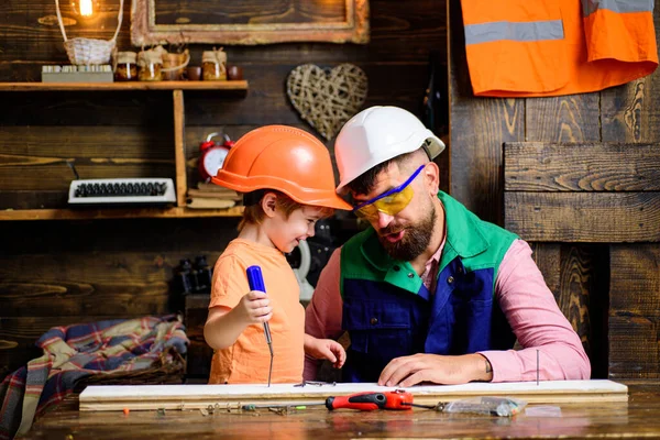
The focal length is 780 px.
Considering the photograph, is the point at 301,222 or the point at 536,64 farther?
the point at 536,64

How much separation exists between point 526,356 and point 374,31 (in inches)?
115

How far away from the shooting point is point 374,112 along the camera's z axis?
2379mm

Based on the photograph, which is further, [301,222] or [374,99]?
[374,99]

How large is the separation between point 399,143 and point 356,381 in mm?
788

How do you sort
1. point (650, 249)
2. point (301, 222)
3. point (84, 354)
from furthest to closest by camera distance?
point (84, 354), point (650, 249), point (301, 222)

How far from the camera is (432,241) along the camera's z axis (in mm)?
2467

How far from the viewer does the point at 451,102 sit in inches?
121

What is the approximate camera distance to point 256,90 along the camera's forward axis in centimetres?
458

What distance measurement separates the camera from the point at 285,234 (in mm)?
2273

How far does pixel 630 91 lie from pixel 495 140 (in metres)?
0.54

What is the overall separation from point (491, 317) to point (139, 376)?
1974mm

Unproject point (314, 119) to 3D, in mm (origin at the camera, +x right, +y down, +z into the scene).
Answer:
(-92, -578, 4488)

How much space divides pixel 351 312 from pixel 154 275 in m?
2.44

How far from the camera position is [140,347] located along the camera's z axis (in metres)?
4.09

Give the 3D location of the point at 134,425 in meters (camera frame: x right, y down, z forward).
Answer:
(-0.39, 0.41, 1.57)

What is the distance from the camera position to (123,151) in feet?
15.1

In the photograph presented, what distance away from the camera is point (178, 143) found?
4.22m

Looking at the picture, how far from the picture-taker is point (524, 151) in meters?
2.88

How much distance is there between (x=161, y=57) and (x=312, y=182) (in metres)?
2.35

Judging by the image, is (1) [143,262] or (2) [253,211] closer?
(2) [253,211]

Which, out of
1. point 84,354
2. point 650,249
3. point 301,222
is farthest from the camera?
point 84,354

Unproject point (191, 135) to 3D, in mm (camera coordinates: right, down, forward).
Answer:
(-807, -492, 4566)
